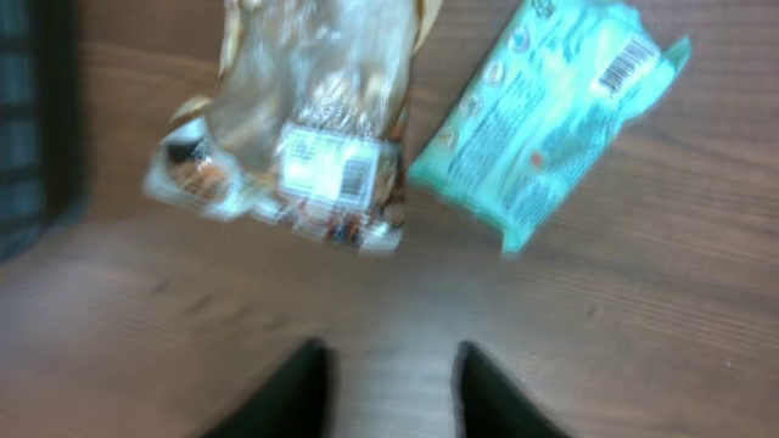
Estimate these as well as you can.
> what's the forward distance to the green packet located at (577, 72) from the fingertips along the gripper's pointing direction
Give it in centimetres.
Approx. 12.8 centimetres
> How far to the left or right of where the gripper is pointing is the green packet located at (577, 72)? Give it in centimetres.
8.9 centimetres right
